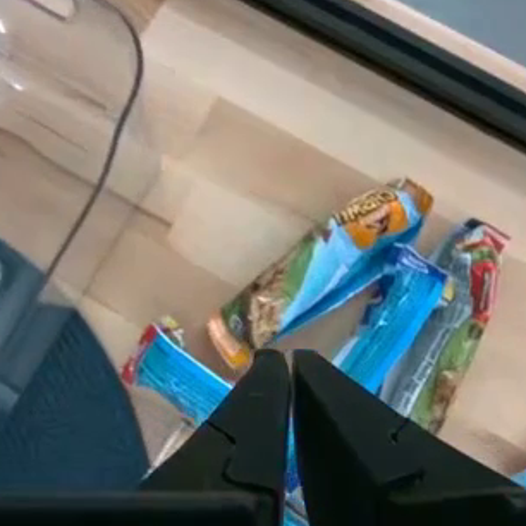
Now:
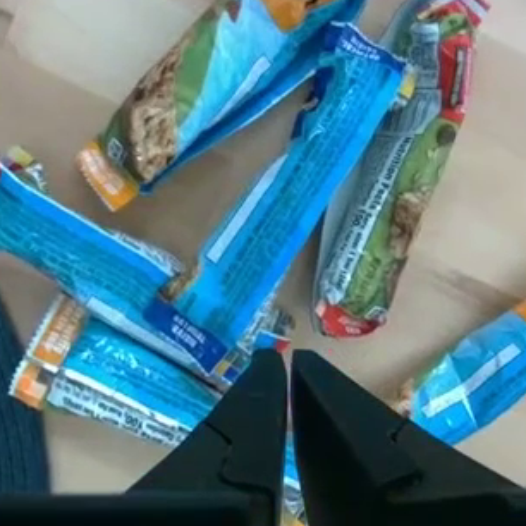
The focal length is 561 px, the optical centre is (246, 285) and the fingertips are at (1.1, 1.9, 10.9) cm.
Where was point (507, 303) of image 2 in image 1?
out of view
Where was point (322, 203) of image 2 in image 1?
[382, 373]
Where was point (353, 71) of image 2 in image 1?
[408, 282]
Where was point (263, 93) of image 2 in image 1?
[341, 289]
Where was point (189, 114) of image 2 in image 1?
[291, 303]
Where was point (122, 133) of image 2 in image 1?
[242, 312]
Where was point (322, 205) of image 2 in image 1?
[382, 374]
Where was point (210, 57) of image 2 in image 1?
[308, 266]
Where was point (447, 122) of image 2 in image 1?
[476, 322]
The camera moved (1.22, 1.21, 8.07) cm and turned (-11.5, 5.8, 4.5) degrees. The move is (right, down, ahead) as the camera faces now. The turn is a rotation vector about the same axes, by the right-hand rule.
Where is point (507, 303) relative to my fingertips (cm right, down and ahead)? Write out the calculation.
In image 1: out of view, so can't triangulate
Depth by eye ≈ 23.3 cm
Right of the camera ≈ 11.0 cm
Down from the camera ≈ 0.7 cm
Offset = (right, down, depth) - fingertips = (11.0, 0.7, 23.3) - (1.1, 1.9, 10.9) = (9.9, -1.2, 12.4) cm
Would the fingertips close on that exact spot? no
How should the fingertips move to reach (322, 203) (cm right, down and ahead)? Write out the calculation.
In image 1: (382, 373)
Lens distortion: small
With the camera's turn undone = (382, 373) rotated by (11.5, -5.8, -4.5) degrees = (324, 251)
Shift in y = 251 - 203 = 48 px
Pixels from centre = 251 - 285 = -34 px
Depth = (focal length × move down - pixels from centre × move ahead) / shift = (561 × 1.21 - (-34) × 8.07) / 48 = (678.81 - (-274.38)) / 48 = 953.19 / 48 = 19.9 cm
Right of the camera = (x - centre x) × depth / focal length = (322 - 246) × 19.9 / 561 = 2.7 cm
Down from the camera = (y - centre y) × depth / focal length = (203 - 285) × 19.9 / 561 = -2.9 cm
Offset = (right, down, depth) - fingertips = (2.7, -2.9, 19.9) - (1.1, 1.9, 10.9) = (1.6, -4.8, 9.0) cm
Would the fingertips close on that exact spot? no
